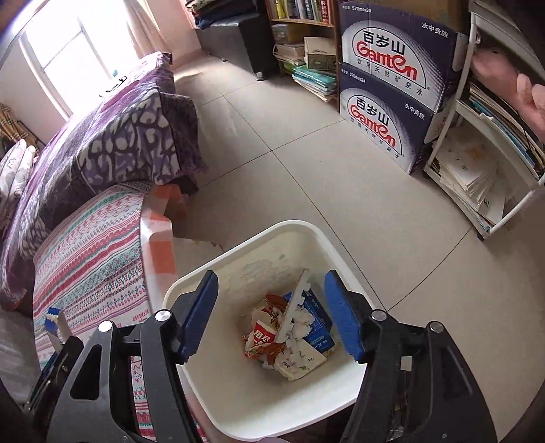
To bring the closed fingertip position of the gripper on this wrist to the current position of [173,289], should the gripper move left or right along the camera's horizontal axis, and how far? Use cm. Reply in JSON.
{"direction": "left", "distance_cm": 12.5}

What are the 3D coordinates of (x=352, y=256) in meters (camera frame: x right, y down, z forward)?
(0.191, 0.081, 0.475)

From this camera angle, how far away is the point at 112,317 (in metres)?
0.227

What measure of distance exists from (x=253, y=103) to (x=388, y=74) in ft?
2.066

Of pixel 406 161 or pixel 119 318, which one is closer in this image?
pixel 119 318

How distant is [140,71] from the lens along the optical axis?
63.5cm

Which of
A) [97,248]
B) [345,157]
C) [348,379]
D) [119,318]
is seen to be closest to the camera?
[348,379]

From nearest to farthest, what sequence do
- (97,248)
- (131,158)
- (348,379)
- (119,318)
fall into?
(348,379) → (119,318) → (97,248) → (131,158)

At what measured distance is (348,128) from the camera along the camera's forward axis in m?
0.674

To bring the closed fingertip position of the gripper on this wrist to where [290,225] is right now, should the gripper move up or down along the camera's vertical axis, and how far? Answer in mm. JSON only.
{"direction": "up", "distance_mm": 33}

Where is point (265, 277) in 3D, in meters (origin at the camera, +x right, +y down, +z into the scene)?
(-0.012, 0.091, 0.341)

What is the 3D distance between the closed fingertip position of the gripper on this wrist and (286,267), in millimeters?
224

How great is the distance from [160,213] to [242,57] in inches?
39.27

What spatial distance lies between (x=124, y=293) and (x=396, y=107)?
72.3 cm

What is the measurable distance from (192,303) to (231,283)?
0.730 ft

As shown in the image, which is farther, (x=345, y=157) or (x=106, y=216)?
(x=345, y=157)

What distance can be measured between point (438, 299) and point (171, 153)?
0.751 m

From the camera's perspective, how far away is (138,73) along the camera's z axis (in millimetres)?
599

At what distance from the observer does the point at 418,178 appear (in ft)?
1.740

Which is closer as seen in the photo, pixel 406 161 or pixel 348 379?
pixel 348 379

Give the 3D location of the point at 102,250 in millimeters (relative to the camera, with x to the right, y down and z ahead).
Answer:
(-307, 50, 286)

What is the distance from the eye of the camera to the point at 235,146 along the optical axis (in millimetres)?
727

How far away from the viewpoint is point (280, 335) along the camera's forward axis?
344 mm

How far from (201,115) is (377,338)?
3.574 ft

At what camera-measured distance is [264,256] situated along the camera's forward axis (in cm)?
27.9

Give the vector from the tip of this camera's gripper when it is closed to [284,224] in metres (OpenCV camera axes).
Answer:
(0.013, -0.034, 0.118)

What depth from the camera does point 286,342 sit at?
0.343 metres
